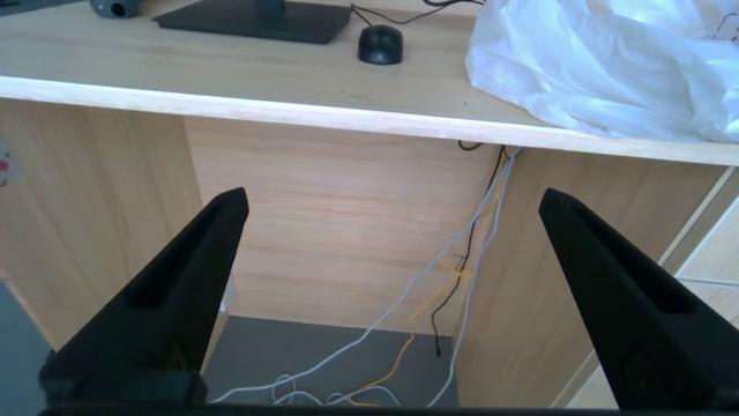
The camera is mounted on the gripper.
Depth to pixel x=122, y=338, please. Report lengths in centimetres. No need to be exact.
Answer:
7 cm
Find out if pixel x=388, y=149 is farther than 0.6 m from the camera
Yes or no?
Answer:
yes
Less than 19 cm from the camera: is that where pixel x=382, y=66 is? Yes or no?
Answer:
no
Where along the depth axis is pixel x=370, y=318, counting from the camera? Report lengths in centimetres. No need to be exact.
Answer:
114 cm
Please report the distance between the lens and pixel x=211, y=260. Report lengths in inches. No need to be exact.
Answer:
4 in
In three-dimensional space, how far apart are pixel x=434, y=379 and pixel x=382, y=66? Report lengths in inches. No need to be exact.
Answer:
36 in
